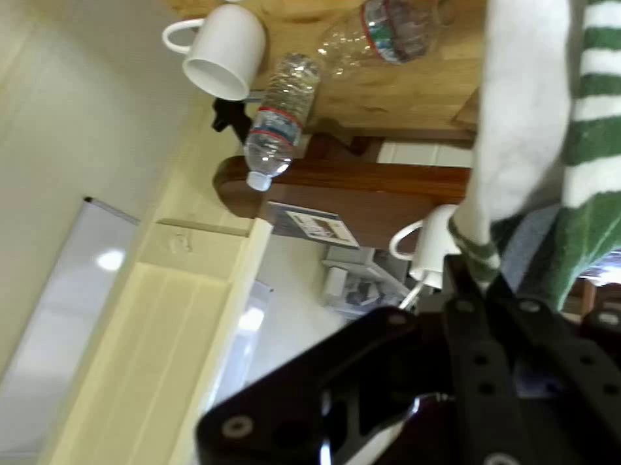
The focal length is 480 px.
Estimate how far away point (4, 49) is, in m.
1.426
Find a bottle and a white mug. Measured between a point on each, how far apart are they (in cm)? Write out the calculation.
Bottle: pixel (293, 85), depth ≈ 64.9 cm
White mug: pixel (220, 66), depth ≈ 56.2 cm
Difference in the image plane ≈ 6.9 cm
Depth difference = 64.9 - 56.2 = 8.7 cm
Straight-line distance = sqrt(difference in the image plane^2 + depth difference^2) = sqrt(6.9^2 + 8.7^2) = 11.1 cm
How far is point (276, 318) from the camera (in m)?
2.803
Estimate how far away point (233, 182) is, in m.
0.771
